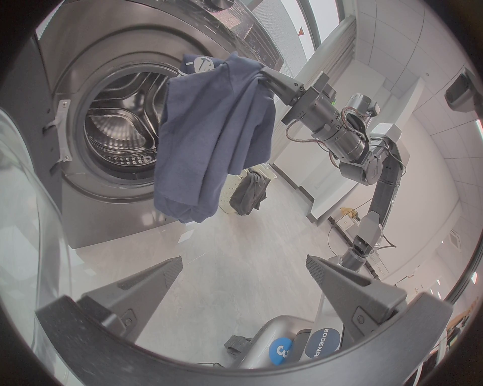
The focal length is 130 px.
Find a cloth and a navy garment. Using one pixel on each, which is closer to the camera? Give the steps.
Cloth: pixel (247, 197), depth ~ 74.0 cm
Navy garment: pixel (218, 117), depth ~ 17.0 cm
Depths: 17.0 < 74.0
Answer: navy garment
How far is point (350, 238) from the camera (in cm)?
196.6
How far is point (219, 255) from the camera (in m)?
0.646
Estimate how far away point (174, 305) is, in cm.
36.2
